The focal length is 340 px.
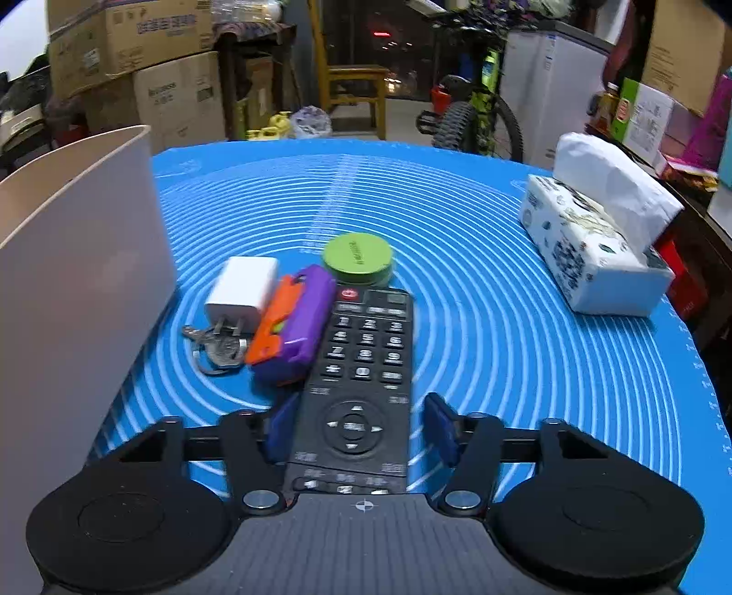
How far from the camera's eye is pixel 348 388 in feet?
0.506

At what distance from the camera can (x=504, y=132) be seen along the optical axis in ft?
3.891

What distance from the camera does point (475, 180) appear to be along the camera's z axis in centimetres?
36.5

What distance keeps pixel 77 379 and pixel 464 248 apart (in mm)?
278

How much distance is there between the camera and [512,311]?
21.8 cm

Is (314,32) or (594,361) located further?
(314,32)

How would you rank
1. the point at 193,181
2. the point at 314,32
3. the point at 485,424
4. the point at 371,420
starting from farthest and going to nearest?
the point at 314,32 → the point at 193,181 → the point at 371,420 → the point at 485,424

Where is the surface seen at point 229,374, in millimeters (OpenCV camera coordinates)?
(-75, 28, 182)

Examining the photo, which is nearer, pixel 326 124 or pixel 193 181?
pixel 193 181

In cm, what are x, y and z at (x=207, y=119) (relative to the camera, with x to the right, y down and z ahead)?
(-50.9, -66.8, 89.1)

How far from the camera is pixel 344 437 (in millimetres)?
135

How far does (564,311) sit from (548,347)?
0.141 feet

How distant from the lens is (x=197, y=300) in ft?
0.723

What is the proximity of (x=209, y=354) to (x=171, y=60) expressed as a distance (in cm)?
98.5

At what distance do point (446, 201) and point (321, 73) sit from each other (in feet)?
5.554

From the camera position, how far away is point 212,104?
2.893 feet

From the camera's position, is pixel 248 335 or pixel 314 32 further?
pixel 314 32

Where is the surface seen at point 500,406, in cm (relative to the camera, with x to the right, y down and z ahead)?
(7.4, 4.4, 17.1)

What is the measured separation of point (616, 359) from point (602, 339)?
0.020m

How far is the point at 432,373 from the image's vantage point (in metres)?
0.185

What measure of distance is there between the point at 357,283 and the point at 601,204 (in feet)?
0.668

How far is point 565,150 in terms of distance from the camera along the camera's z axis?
234 millimetres

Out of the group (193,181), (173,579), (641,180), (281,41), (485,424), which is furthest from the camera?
(281,41)
